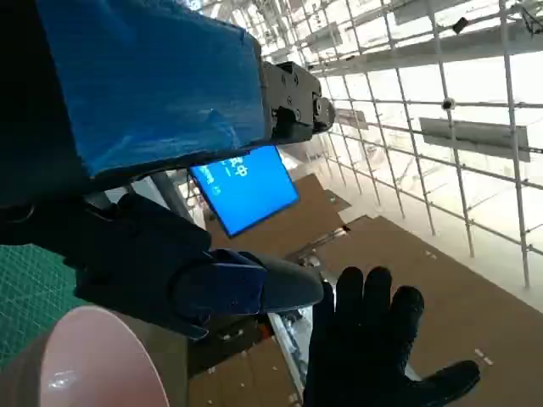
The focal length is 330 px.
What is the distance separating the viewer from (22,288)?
0.37m

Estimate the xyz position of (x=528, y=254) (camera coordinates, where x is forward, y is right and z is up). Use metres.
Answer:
(2.773, 2.170, -0.415)

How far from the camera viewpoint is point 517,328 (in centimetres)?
206.3

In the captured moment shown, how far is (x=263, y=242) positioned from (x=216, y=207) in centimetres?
233.8

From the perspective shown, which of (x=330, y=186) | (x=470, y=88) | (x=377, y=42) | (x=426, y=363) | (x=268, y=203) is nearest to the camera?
(x=268, y=203)

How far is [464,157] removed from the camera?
3088mm

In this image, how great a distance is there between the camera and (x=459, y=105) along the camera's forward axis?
283.7 centimetres

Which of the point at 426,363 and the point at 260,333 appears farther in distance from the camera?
the point at 260,333

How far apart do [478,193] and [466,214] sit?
247 millimetres

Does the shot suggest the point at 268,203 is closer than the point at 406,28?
Yes

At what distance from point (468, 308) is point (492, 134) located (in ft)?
4.59

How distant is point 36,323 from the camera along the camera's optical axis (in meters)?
0.36

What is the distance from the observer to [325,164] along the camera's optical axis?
5.55 metres

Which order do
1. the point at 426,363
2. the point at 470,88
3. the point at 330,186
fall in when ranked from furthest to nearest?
the point at 330,186, the point at 470,88, the point at 426,363

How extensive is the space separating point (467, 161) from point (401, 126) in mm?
890

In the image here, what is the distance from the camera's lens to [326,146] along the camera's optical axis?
18.066 feet

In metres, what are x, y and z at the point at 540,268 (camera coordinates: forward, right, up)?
(2.662, 2.179, -0.508)

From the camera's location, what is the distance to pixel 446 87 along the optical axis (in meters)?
2.89

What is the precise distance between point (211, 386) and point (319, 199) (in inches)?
93.22

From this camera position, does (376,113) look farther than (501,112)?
Yes

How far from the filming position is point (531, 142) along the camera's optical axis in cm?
238.7

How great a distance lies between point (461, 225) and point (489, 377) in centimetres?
181.7

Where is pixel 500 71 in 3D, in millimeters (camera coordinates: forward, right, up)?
(2406, 1678, 980)
